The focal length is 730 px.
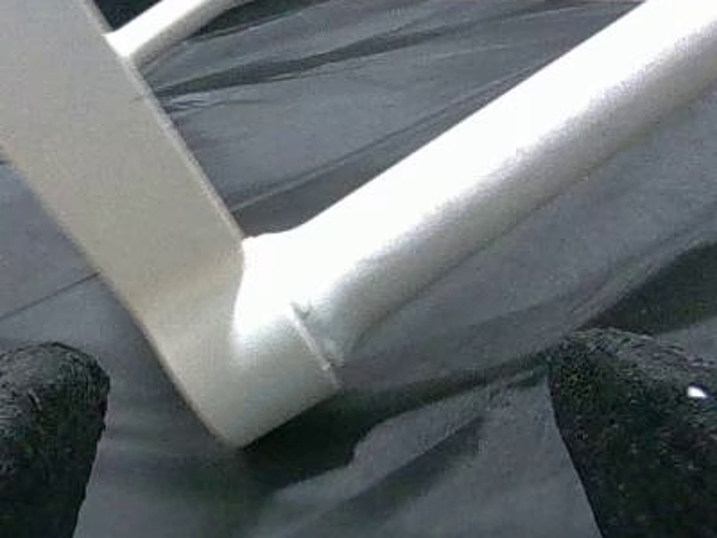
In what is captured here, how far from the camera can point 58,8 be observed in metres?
0.160

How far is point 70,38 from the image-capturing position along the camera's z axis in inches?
6.42

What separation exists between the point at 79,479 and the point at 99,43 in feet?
0.372

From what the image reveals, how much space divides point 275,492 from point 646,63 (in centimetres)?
14.1

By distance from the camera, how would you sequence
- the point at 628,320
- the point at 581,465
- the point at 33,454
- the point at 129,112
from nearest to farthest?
the point at 33,454 → the point at 581,465 → the point at 129,112 → the point at 628,320

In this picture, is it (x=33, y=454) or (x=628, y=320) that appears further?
(x=628, y=320)

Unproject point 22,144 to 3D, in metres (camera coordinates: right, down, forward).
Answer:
(-0.080, -0.029, 0.167)

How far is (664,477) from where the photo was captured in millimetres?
80

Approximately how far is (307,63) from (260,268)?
564mm

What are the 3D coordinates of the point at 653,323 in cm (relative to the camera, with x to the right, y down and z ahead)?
(8.8, 1.7, 23.6)

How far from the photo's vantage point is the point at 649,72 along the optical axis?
18.5 centimetres

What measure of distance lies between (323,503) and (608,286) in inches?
5.05

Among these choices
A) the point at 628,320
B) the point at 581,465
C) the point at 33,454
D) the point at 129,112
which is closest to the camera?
the point at 33,454

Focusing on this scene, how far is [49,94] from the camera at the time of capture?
165mm

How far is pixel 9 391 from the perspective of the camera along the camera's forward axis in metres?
0.077

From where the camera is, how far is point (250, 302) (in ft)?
0.598

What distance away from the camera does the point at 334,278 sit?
0.182 metres

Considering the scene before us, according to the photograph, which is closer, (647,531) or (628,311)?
(647,531)

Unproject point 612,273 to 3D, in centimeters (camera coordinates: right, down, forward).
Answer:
(8.6, 0.2, 26.7)

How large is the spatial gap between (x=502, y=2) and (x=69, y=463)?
0.778m

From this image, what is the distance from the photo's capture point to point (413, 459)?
19.5 centimetres

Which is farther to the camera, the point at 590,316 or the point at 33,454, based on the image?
the point at 590,316

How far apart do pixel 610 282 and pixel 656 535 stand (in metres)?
0.188
